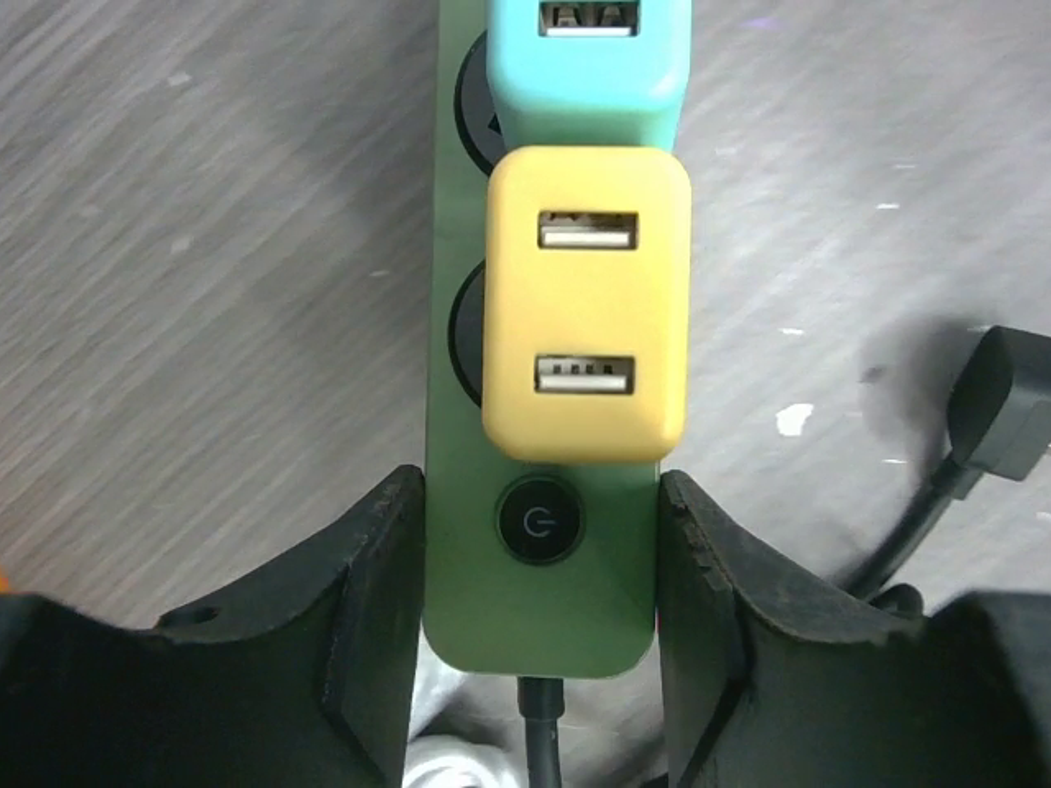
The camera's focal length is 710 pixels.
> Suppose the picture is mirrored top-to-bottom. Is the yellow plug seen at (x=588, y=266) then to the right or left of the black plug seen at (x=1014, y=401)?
Left
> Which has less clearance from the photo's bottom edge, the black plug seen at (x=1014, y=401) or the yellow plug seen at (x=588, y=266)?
The black plug
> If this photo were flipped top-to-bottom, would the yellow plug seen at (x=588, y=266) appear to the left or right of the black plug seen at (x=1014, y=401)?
Left
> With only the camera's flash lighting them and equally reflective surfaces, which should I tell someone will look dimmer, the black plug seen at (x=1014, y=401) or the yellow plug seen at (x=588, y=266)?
The black plug
